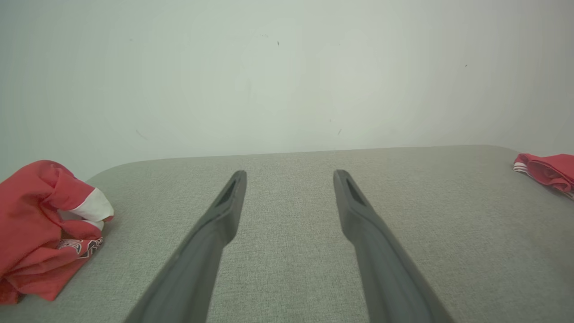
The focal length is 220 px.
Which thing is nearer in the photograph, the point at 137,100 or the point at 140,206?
the point at 140,206

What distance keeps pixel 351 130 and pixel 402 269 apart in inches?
25.39

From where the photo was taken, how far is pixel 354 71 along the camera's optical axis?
1.944 feet

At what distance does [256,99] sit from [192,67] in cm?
18.1

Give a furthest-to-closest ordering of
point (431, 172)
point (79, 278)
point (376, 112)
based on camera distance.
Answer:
point (376, 112) → point (431, 172) → point (79, 278)

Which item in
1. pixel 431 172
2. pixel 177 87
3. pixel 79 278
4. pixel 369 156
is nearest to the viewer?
pixel 79 278

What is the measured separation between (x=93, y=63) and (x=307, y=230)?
0.674 m

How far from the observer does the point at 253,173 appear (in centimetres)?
40.6

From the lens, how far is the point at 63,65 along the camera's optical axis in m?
0.520

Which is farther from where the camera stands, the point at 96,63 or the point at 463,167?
the point at 96,63

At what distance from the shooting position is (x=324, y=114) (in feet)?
2.098

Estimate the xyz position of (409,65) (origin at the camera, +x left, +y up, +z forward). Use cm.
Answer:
(-34.7, 30.0, 59.9)

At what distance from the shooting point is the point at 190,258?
6.4 cm

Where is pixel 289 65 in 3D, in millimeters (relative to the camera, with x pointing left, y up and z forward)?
(-8, 283, 572)

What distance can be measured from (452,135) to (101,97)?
42.03 inches

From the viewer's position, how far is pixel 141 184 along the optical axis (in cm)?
38.9

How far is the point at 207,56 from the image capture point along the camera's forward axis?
547 mm

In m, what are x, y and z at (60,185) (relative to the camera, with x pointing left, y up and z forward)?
(0.248, -0.015, 0.227)

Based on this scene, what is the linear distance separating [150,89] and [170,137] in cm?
13.7

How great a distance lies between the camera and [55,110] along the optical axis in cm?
56.5

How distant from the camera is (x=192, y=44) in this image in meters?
0.531

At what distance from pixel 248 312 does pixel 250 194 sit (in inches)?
6.74
